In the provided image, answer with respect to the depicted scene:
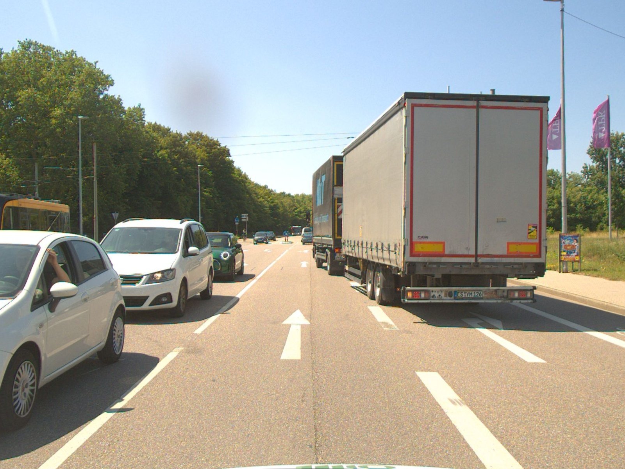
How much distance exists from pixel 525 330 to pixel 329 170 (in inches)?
463

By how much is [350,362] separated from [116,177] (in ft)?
238

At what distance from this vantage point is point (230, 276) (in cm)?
1915

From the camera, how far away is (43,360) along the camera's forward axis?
526 cm

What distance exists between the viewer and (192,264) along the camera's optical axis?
11929 mm

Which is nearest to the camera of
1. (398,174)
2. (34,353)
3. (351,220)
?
(34,353)

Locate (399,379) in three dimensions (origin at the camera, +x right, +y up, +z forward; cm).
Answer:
(90, -145, 660)

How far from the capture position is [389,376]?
22.4 ft

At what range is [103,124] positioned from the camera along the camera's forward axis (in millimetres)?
71682

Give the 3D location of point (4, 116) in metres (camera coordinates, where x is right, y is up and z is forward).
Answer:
(-34.47, 12.60, 70.51)

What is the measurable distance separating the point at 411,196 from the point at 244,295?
6061 mm

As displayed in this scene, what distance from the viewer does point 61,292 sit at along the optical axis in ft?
18.0

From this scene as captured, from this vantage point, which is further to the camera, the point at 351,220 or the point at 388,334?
the point at 351,220

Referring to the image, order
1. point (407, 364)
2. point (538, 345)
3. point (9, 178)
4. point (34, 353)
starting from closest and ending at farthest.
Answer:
point (34, 353), point (407, 364), point (538, 345), point (9, 178)

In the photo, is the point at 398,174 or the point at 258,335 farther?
the point at 398,174

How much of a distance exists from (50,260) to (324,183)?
16.9 metres

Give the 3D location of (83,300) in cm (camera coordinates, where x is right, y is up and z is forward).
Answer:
(-222, -61, 612)

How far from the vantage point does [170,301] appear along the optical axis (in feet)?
34.8

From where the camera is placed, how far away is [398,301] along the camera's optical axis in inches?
497

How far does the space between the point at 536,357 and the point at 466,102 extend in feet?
14.0

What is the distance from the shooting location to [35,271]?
17.8 feet

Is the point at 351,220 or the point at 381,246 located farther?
the point at 351,220

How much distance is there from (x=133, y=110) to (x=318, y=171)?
6499 cm
